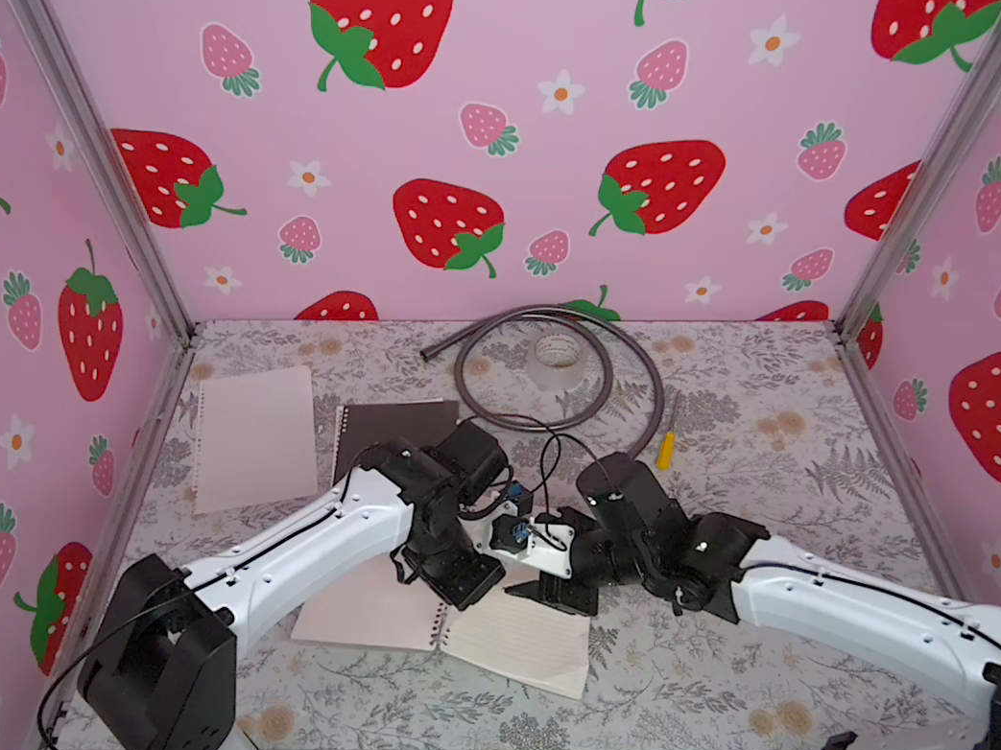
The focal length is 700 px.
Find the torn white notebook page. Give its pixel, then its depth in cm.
(255, 433), 109.6 cm
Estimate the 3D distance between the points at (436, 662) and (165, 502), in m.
0.463
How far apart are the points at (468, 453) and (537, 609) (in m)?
0.186
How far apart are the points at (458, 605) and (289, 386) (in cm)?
58.0
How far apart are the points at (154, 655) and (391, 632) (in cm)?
39.2
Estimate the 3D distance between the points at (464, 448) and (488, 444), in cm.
2.4
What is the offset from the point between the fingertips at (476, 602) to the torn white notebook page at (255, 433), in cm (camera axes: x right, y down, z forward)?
-34.7, -18.0, 28.5
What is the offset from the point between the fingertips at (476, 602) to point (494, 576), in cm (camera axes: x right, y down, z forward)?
1.9, -5.4, -9.1
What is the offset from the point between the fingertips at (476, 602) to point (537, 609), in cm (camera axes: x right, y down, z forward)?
6.4, -1.9, -8.7
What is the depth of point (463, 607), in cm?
70.5
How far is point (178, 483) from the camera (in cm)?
103.7
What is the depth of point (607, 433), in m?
1.098
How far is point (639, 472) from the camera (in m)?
0.622
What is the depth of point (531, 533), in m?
0.663
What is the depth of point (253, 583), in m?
0.473
